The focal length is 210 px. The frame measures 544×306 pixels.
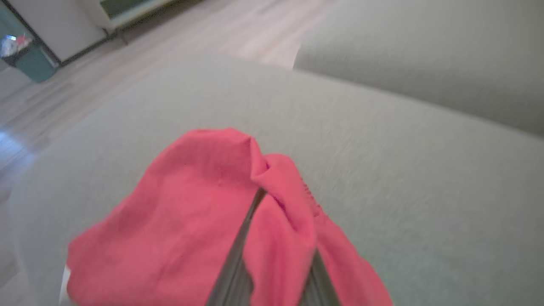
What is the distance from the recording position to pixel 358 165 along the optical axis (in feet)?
0.738

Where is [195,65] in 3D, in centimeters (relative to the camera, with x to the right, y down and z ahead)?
(-17.0, -23.2, 45.8)

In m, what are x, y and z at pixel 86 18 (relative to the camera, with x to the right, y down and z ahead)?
(-1.534, -1.256, 1.625)

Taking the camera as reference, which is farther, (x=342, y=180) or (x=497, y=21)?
(x=497, y=21)

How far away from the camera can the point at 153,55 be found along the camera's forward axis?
145.5 centimetres

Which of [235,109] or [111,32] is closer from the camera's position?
[235,109]

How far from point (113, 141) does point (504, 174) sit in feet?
1.673

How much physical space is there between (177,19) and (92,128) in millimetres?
1987

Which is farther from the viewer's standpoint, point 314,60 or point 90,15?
point 90,15

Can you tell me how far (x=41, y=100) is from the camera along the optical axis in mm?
1382

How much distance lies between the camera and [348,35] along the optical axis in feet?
1.515

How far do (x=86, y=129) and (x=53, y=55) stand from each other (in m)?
2.032

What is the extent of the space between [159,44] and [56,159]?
1.600 m

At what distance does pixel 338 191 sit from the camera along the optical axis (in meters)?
0.209

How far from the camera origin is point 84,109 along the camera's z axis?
1203 mm

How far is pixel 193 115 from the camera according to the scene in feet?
1.085

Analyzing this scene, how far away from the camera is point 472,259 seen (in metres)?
0.157
